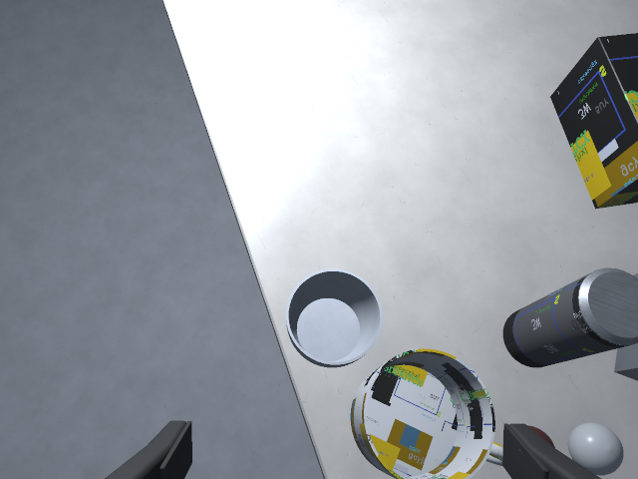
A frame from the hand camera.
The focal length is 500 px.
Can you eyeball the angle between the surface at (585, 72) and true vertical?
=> 0°
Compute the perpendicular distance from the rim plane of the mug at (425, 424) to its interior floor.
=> 74 mm
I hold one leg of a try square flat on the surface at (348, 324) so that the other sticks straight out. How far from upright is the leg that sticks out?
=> 0°
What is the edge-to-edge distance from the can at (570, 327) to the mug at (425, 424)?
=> 66 mm
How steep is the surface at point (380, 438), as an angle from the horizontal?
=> 0°
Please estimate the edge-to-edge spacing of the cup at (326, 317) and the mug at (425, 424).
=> 14 mm
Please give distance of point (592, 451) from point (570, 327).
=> 119 mm
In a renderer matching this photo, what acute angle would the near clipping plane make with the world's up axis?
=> 69°
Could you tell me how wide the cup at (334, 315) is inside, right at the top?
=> 71 mm
